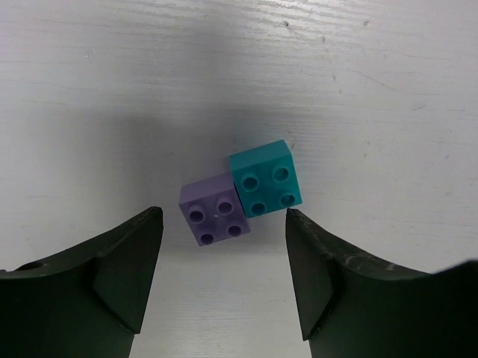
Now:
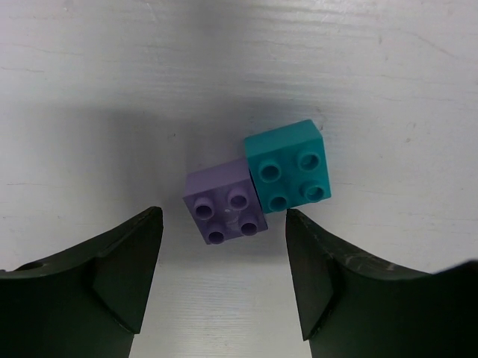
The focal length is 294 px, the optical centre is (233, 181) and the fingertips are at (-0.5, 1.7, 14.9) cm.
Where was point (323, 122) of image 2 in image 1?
[294, 142]
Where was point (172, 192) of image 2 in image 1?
[170, 201]
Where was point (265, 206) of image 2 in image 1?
[247, 212]
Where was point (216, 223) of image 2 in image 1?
[206, 226]
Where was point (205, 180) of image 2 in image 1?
[197, 191]
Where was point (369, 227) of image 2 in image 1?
[339, 230]
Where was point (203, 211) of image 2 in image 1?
[196, 216]
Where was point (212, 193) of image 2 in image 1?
[203, 201]
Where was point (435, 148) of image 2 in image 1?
[387, 162]
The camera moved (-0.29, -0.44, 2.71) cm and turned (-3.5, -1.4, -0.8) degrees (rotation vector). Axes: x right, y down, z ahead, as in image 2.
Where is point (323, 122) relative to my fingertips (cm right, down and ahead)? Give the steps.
In image 1: (294, 142)
Lens distortion: small
Without the rotation = (294, 142) rotated by (3.5, 1.4, 0.8) degrees = (303, 124)
Disparity in x = 303 - 323 = -20 px
Pixels from centre = 303 - 233 = 70 px
Depth = (focal length · move right - pixels from centre · move ahead) / disparity = (294 · (-0.29) - 70 · 2.71) / (-20) = (-85.26 - 189.7) / (-20) = -274.96 / (-20) = 13.7 cm
Right of the camera = (x - centre x) · depth / focal length = (323 - 233) · 13.7 / 294 = 4.2 cm
Down from the camera = (y - centre y) · depth / focal length = (122 - 181) · 13.7 / 294 = -2.7 cm
From the fingertips = (right, down, depth) - fingertips = (4.2, -2.7, 13.7) - (-0.5, 1.7, 14.9) = (4.7, -4.4, -1.2) cm
Would the fingertips close on that exact spot? no
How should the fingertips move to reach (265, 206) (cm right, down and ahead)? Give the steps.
In image 1: (247, 212)
Lens distortion: small
Without the rotation = (247, 212) rotated by (3.5, 1.4, 0.8) degrees = (254, 194)
Disparity in y = 194 - 206 = -12 px
Pixels from centre = 194 - 181 = 13 px
Depth = (focal length · move down - pixels from centre · move ahead) / disparity = (294 · (-0.44) - 13 · 2.71) / (-12) = (-129.36 - 35.23) / (-12) = -164.59 / (-12) = 13.7 cm
Right of the camera = (x - centre x) · depth / focal length = (265 - 233) · 13.7 / 294 = 1.5 cm
Down from the camera = (y - centre y) · depth / focal length = (206 - 181) · 13.7 / 294 = 1.2 cm
From the fingertips = (right, down, depth) - fingertips = (1.5, 1.2, 13.7) - (-0.5, 1.7, 14.9) = (2.0, -0.5, -1.2) cm
Would the fingertips close on that exact spot? maybe
